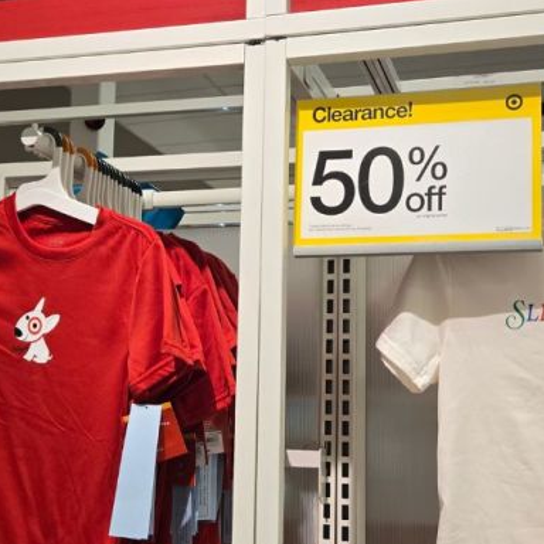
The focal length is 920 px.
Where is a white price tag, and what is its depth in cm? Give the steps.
Position in the image: (420, 173)
Opposite edges: (298, 182), (541, 159)
Size in pixels = √((541 - 298)² + (182 - 159)²) = 244 px
Physical size ≈ 24.9 cm
Distance = focal length · physical size / size in pixels = 920 · 24.9 / 244 = 93.9 cm
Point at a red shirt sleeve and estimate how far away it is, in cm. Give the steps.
Position in the image: (159, 329)
Opposite edges: (155, 235), (160, 394)
Size in pixels = √((160 - 155)² + (394 - 235)²) = 159 px
Physical size ≈ 19.6 cm
Distance = focal length · physical size / size in pixels = 920 · 19.6 / 159 = 113.4 cm
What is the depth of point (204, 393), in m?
1.18
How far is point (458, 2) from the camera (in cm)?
91.0
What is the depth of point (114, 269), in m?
1.18
